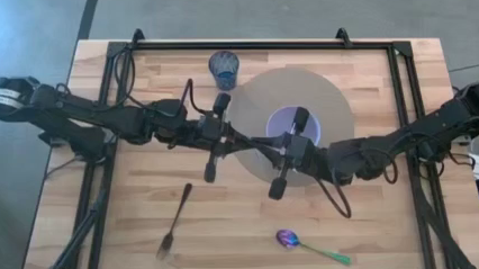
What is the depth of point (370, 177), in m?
0.673
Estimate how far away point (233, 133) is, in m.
0.752
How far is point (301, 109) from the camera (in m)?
0.724
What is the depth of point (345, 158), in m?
0.618
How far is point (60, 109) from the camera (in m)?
0.674
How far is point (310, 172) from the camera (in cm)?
69.8
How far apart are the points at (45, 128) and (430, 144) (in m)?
0.908
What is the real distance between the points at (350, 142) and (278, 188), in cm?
16.0
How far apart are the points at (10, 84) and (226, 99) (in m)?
0.420
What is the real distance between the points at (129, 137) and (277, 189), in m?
0.314
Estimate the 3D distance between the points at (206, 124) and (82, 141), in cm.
38.7
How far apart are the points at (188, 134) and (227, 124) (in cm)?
8.5
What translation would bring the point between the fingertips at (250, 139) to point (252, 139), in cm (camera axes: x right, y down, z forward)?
0.5, -0.1, -0.6
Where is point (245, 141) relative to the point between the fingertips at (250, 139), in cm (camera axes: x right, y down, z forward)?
-1.0, 0.7, 1.9
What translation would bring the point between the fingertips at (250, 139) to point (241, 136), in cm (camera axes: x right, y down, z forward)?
-1.9, -0.3, 1.7
